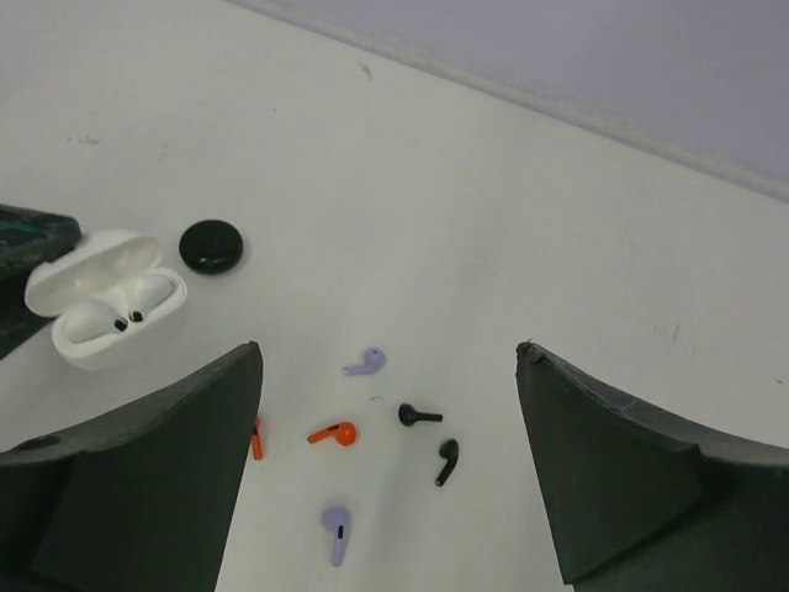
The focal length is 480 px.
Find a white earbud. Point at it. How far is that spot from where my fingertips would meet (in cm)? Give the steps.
Where the fingertips would meet: at (388, 352), depth ≈ 14.9 cm
White earbud: at (94, 320), depth ≈ 17.1 cm
Forward = object depth − fingertip depth = 17.1 − 14.9 = 2.2 cm
Right of the fingertips ≈ -10.6 cm
Down from the fingertips ≈ -0.9 cm
Straight-line distance = √(forward² + right² + down²) = √(2.2² + (-10.6)² + (-0.9)²) = 10.9 cm
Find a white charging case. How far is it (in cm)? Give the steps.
Location: (107, 258)
Edge pixels: (75, 247), (147, 355)
Size in the image = √((147 − 75)² + (355 − 247)²) = 130 px
Actual size ≈ 4.7 cm
Depth = focal length × actual size / size in the image = 480 × 4.7 / 130 = 17.4 cm
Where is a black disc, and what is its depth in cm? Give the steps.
Location: (212, 243)
Edge pixels: (179, 247), (242, 247)
Size in the image = 242 − 179 = 63 px
Actual size ≈ 4.8 cm
Depth = focal length × actual size / size in the image = 480 × 4.8 / 63 = 36.6 cm
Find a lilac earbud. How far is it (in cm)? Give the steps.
Location: (374, 357)
Edge pixels: (353, 375), (382, 352)
Size in the image = √((382 − 353)² + (375 − 352)²) = 37 px
Actual size ≈ 2.7 cm
Depth = focal length × actual size / size in the image = 480 × 2.7 / 37 = 35.0 cm
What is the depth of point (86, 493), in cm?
6.4
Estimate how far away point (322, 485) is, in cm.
31.7
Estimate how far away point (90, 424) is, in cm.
8.5
